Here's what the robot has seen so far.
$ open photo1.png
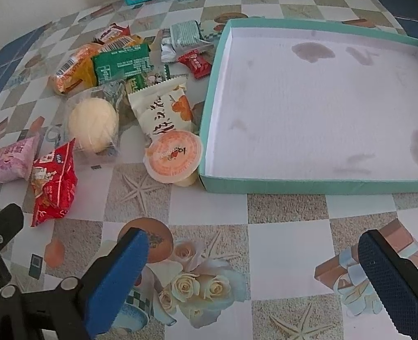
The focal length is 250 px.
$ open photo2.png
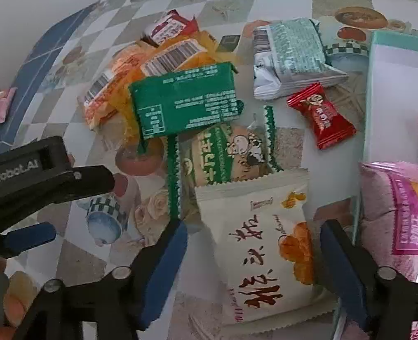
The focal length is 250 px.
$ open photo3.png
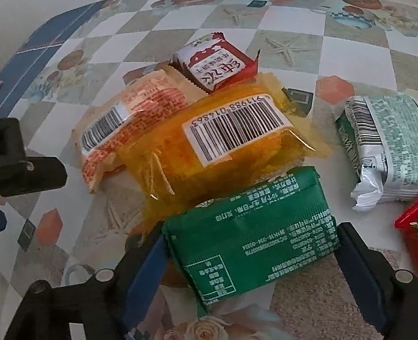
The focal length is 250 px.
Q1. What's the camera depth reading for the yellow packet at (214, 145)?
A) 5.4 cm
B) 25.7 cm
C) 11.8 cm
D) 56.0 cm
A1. C

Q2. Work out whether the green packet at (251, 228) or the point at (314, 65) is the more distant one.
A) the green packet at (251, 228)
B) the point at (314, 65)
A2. B

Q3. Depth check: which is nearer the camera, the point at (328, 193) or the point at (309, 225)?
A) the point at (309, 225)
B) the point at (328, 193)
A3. A

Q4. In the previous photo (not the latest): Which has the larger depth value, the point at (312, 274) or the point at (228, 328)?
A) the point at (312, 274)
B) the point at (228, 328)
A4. B

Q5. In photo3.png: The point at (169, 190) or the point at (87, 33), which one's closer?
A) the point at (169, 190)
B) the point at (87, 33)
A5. A

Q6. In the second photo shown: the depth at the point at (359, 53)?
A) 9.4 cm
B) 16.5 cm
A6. B

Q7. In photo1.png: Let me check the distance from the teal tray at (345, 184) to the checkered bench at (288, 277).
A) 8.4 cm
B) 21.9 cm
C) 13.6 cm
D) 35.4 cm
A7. A

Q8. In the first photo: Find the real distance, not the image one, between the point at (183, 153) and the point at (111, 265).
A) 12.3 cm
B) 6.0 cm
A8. A

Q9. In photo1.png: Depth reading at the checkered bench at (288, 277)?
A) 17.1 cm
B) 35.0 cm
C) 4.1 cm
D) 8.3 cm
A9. A

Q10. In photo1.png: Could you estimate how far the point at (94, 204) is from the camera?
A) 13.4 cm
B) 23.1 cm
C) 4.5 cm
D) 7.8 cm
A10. B

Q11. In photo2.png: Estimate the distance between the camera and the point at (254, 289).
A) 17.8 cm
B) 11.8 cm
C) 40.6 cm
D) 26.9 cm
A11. B

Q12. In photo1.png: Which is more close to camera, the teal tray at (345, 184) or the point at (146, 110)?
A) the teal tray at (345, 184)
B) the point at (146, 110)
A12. A

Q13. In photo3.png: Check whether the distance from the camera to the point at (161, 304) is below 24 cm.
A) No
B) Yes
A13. B

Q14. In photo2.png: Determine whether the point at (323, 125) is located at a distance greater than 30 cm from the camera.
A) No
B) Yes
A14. A

